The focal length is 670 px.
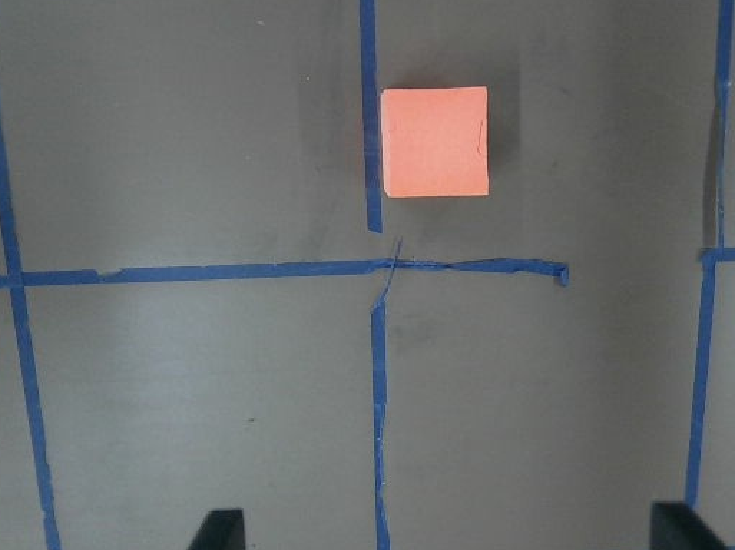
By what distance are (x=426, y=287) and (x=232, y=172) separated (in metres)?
0.15

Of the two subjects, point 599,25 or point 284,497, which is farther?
point 284,497

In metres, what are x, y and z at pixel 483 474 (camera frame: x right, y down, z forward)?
(0.088, 0.152, 0.501)

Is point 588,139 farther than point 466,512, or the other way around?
point 466,512

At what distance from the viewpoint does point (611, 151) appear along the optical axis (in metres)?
0.45

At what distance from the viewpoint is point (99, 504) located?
0.50 metres

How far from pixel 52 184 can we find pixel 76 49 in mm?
89

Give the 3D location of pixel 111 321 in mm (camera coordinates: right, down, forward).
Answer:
(-179, 33, 472)

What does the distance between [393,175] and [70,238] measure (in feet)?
0.74

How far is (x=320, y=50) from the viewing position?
43.8 centimetres

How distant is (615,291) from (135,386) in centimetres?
35.1

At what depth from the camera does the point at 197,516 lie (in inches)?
19.80

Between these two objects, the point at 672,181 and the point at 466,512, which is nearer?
the point at 672,181

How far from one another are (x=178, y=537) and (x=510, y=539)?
0.25 meters

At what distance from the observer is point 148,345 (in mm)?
475

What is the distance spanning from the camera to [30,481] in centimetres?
49.5

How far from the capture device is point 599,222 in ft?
1.52

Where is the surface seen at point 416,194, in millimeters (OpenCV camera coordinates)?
(29, -49, 401)

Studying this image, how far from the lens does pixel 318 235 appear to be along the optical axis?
0.46 metres

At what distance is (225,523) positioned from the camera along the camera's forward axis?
138mm

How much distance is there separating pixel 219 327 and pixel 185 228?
7.3 cm
